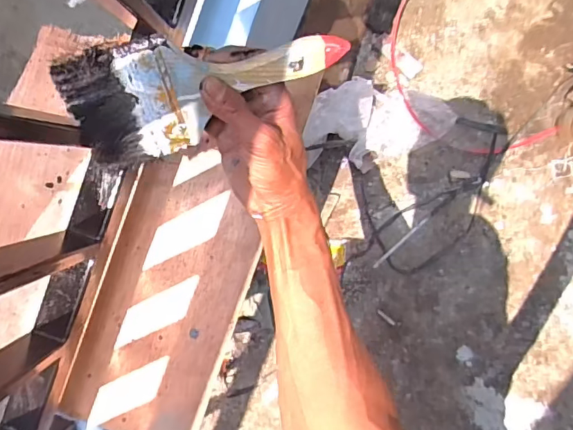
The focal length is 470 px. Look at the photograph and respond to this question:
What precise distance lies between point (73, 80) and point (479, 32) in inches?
33.42

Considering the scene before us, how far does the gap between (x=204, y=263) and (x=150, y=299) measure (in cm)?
7.3

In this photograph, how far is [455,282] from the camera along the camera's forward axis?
3.175 feet

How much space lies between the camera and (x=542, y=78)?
0.92m

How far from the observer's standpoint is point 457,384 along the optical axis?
0.99 metres

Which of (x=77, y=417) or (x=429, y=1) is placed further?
(x=429, y=1)

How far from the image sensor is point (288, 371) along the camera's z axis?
362 mm

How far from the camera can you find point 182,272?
1.687ft

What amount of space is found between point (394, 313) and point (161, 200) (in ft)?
2.09

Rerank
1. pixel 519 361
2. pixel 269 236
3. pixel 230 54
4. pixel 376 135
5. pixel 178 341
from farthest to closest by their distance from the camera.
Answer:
1. pixel 519 361
2. pixel 376 135
3. pixel 178 341
4. pixel 269 236
5. pixel 230 54

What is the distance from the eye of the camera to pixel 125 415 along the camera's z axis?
528mm

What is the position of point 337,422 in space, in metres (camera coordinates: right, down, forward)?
(0.036, 0.146, 0.336)

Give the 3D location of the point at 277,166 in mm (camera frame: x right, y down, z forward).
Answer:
(-7, -37, 360)

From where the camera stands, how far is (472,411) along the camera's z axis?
99.4 centimetres

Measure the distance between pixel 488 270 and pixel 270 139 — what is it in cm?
76.2

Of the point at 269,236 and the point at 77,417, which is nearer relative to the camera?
the point at 269,236

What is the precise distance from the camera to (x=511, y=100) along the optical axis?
0.93m

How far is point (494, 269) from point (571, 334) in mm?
206

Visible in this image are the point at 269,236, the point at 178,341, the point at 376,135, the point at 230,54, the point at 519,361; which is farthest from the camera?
the point at 519,361

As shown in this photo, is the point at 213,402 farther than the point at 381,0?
Yes

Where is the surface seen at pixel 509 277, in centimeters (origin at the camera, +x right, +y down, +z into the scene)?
(45.4, 12.6, 96.6)

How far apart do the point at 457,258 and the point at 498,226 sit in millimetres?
102

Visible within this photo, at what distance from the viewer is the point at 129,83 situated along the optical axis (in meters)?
0.32
